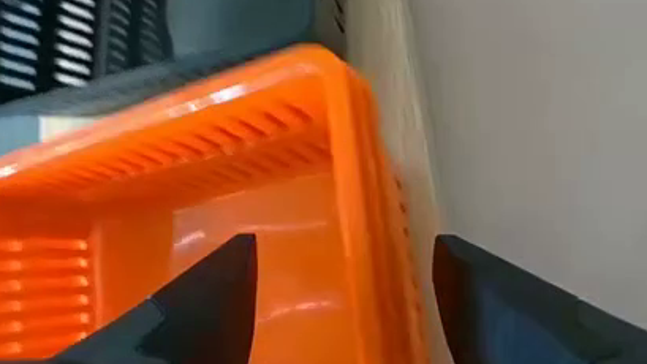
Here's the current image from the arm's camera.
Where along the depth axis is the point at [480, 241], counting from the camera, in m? 0.202
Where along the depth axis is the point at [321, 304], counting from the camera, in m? 0.184
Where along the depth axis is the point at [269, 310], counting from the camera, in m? 0.191
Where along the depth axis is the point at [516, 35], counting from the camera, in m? 0.201
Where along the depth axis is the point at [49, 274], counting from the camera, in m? 0.194
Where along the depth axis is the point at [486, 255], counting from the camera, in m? 0.095
